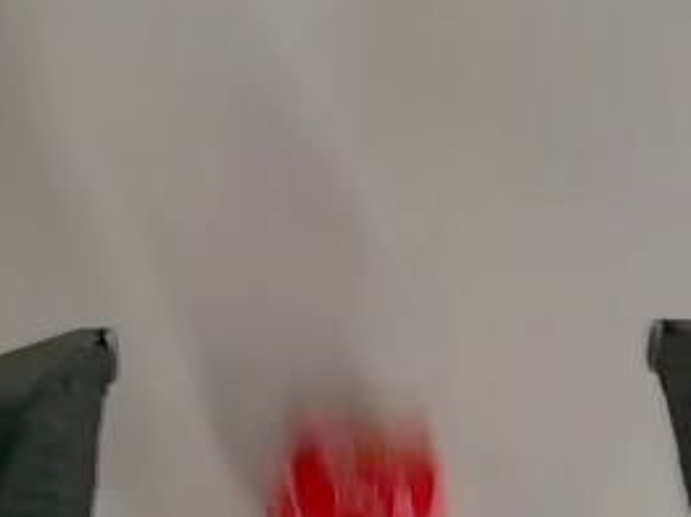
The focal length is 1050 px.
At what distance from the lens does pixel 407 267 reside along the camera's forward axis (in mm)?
145

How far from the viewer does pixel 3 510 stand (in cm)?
6.8

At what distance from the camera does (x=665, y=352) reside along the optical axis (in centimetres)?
10.0

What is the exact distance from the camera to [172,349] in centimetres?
14.1

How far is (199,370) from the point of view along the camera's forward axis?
14.1cm

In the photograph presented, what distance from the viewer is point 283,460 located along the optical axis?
13.8cm

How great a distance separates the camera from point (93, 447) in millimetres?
94

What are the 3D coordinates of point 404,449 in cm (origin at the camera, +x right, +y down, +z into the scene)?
(0.8, 2.5, 13.8)

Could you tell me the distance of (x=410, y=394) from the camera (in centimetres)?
14.0

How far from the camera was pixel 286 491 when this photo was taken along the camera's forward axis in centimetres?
13.7

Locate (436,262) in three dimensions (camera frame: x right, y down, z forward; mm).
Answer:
(12, 1, 145)
